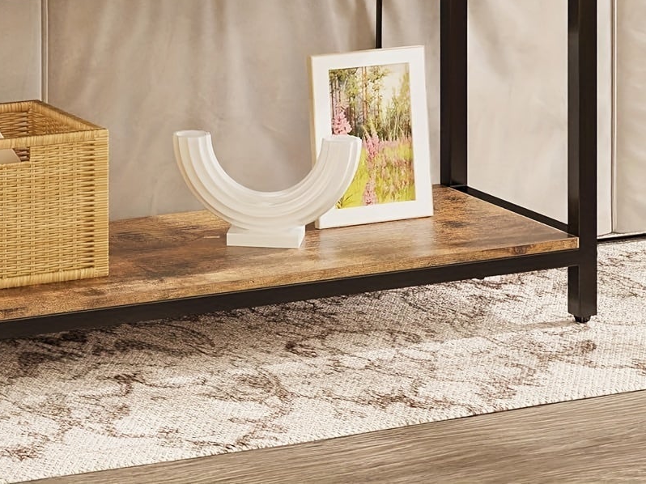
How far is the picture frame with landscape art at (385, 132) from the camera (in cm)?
515.9
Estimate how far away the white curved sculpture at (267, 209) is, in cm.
485.4
